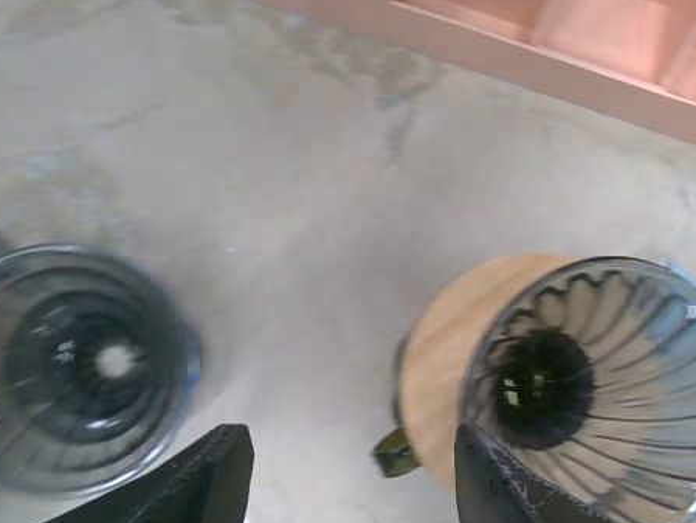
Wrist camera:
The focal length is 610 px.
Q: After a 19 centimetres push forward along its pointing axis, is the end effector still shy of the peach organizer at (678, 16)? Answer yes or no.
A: Yes.
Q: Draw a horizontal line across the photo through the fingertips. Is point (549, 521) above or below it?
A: Below.
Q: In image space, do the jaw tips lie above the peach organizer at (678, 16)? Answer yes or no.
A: No.
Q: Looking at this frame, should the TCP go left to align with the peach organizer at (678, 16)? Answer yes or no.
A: No.
